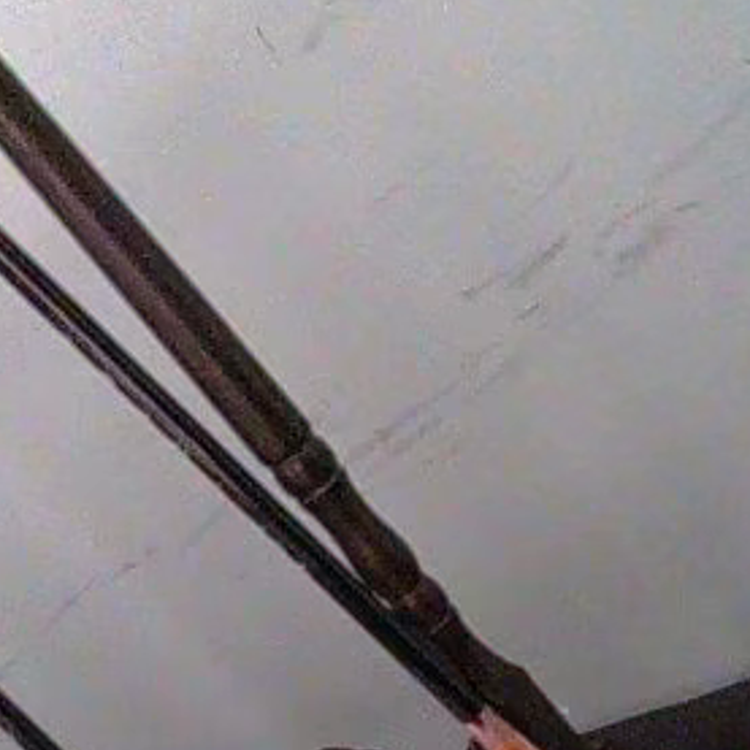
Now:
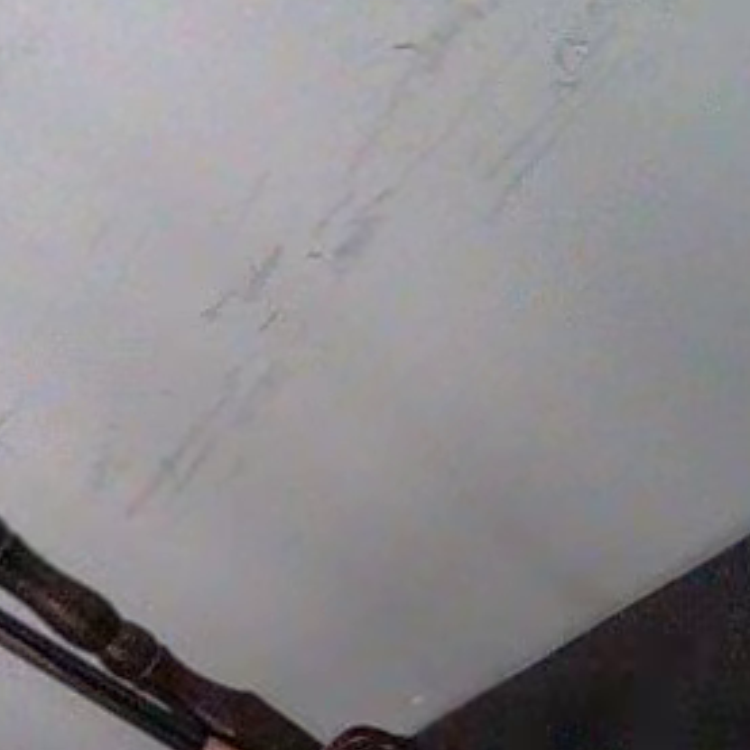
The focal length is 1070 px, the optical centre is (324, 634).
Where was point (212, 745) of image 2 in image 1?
[487, 712]
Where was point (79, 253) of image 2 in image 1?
[358, 209]
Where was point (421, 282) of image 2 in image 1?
[698, 299]
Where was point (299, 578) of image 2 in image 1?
[481, 568]
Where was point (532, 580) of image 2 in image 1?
[719, 613]
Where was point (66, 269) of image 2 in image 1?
[339, 222]
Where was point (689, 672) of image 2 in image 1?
out of view
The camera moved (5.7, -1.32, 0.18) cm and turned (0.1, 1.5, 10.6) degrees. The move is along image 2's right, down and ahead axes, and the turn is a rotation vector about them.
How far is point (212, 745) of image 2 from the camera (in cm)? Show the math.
Same point in image 1: (487, 712)
Lens distortion: small
Corrected for the turn = (487, 712) rotated by (-0.1, -1.5, -10.6) degrees = (470, 685)
Disparity in x = 470 - 212 = 258 px
Pixels from centre = 470 - 324 = 146 px
Depth = (focal length × move right - pixels from centre × move ahead) / disparity = (1070 × 5.7 - 146 × 0.18) / 258 = (6099 - 26.28) / 258 = 6072.72 / 258 = 23.5 cm
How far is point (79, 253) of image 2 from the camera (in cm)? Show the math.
Same point in image 1: (358, 209)
Lens distortion: small
Corrected for the turn = (358, 209) rotated by (-0.1, -1.5, -10.6) degrees = (252, 215)
Disparity in x = 252 - 79 = 173 px
Pixels from centre = 252 - 324 = -72 px
Depth = (focal length × move right - pixels from centre × move ahead) / disparity = (1070 × 5.7 - (-72) × 0.18) / 173 = (6099 - (-12.96)) / 173 = 6111.96 / 173 = 35.3 cm
